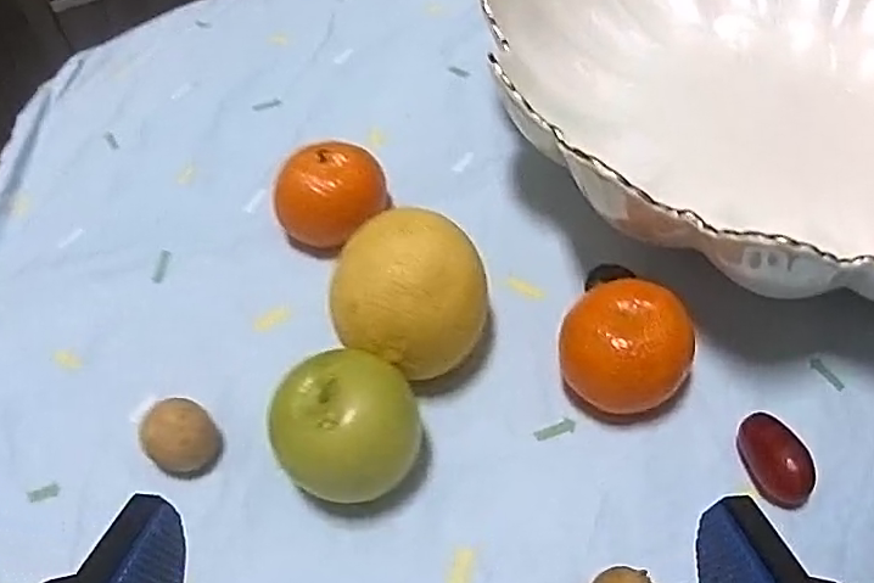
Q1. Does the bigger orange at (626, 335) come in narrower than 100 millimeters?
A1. yes

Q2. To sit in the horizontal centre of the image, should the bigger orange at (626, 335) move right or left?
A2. left

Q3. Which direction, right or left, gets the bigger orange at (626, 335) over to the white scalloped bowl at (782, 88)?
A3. right

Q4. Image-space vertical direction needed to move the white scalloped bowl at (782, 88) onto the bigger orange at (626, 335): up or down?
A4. down

